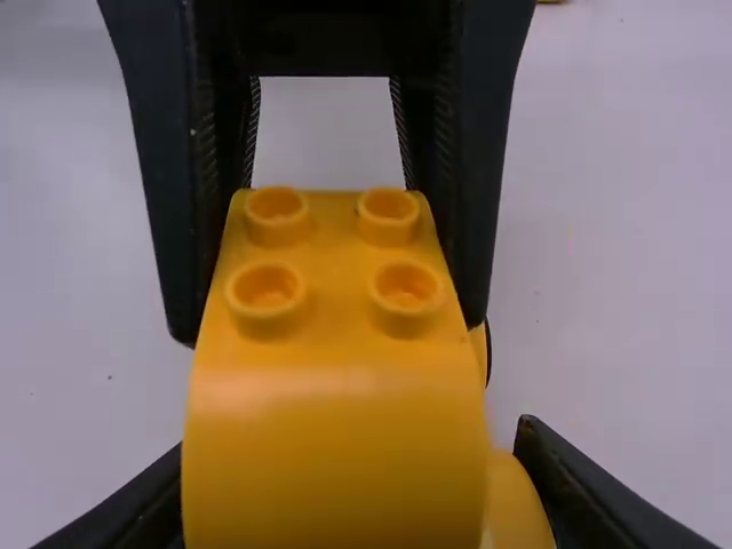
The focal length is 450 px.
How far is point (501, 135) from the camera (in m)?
0.062
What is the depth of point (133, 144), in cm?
20.5
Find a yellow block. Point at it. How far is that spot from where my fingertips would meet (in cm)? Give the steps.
Where the fingertips would meet: at (370, 444), depth: about 9.5 cm
Yellow block: at (336, 434), depth: about 4.7 cm
Ahead = object depth - fingertip depth = 4.7 - 9.5 = -4.8 cm
Right of the fingertips: about -0.4 cm
Down from the fingertips: about -1.9 cm
Total distance = sqrt(ahead^2 + right^2 + down^2) = sqrt((-4.8)^2 + (-0.4)^2 + (-1.9)^2) = 5.2 cm
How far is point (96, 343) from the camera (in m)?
0.129
